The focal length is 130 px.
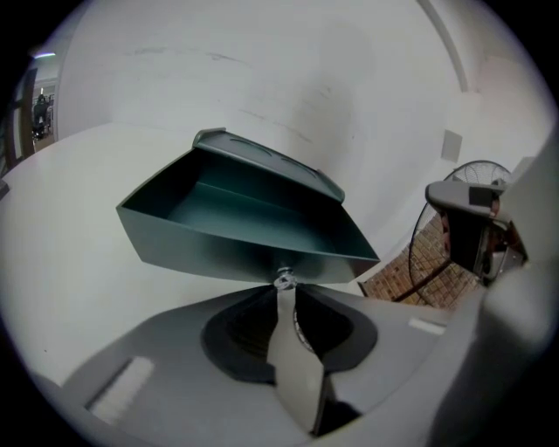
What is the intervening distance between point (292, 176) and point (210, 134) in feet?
0.46

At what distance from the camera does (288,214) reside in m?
0.23

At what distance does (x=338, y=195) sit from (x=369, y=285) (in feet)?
4.43

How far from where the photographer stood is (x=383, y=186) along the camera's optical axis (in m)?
0.67

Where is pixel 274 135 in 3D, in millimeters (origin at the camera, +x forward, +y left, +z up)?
(429, 23, 317)

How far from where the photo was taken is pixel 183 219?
130 mm

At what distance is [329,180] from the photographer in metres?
0.26

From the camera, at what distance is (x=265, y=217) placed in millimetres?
197

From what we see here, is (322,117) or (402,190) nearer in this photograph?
(322,117)

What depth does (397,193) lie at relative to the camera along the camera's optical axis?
723mm

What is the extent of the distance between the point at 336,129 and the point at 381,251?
1.08m

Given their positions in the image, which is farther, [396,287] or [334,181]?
[396,287]

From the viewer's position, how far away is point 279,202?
0.22 m

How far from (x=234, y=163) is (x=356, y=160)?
0.60 m

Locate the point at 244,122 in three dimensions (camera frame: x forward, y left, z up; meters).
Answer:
(0.381, 0.123, 0.344)

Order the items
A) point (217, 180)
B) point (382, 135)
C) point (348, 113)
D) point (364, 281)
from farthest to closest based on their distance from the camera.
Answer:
1. point (364, 281)
2. point (382, 135)
3. point (348, 113)
4. point (217, 180)

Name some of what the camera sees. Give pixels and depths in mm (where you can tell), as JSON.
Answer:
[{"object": "open drawer", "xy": [236, 218], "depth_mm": 170}, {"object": "small metal knob", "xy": [283, 278]}]

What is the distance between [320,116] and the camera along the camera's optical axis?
40.2 cm
